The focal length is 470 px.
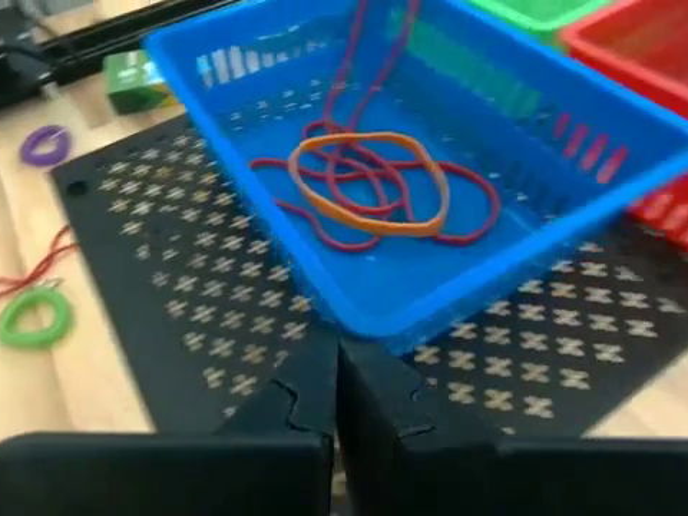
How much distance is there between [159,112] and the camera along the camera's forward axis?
459mm

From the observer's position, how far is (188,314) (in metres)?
0.163

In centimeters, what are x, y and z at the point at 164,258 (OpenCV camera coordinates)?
(-7.2, 0.0, 17.9)

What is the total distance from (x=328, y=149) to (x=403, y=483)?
16.5 centimetres

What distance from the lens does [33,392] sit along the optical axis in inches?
11.06

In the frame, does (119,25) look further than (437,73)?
Yes

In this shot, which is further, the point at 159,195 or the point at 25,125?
the point at 25,125

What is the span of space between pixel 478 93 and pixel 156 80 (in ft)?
1.215

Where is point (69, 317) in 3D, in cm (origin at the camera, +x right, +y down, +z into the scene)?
(-19.6, 4.3, 31.3)

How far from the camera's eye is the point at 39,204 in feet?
1.250

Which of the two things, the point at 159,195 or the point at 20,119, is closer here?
the point at 159,195

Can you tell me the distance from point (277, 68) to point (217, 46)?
29 millimetres

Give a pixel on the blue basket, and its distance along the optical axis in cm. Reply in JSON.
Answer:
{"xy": [644, 136], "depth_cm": 14.3}

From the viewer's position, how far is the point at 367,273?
0.173 meters

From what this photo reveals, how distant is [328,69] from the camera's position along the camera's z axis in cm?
21.4

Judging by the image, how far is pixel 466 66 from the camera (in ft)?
0.600

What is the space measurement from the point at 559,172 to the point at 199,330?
13.8 cm

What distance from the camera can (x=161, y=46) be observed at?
168mm
